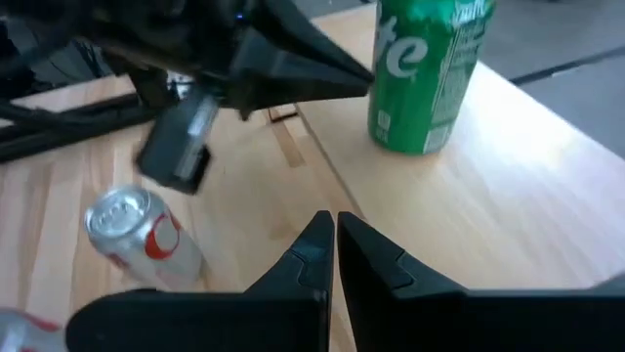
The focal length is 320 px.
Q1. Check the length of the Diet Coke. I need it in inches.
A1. 5.0

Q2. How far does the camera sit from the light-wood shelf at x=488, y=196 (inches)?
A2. 8.6

